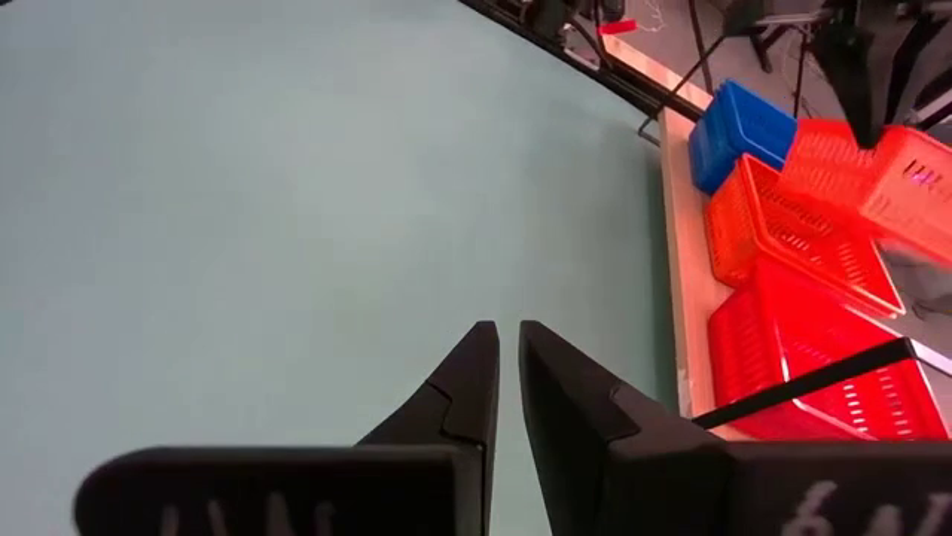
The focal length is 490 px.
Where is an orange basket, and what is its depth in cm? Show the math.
Position in the image: (881, 188)
Edge pixels: (862, 225), (901, 127)
Apparent size = √((901 − 862)² + (225 − 127)²) = 105 px
Actual size ≈ 6.3 cm
Distance = focal length × actual size ÷ apparent size = 490 × 6.3 ÷ 105 = 29.4 cm
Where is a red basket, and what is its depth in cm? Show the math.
Position in the image: (762, 225)
Edge pixels: (711, 199), (871, 315)
Apparent size = √((871 − 711)² + (315 − 199)²) = 198 px
Actual size ≈ 15.2 cm
Distance = focal length × actual size ÷ apparent size = 490 × 15.2 ÷ 198 = 37.6 cm
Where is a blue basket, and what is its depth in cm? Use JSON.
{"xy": [722, 139], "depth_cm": 46.5}
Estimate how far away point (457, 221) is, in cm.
38.9
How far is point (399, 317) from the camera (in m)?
0.320
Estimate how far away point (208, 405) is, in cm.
24.6
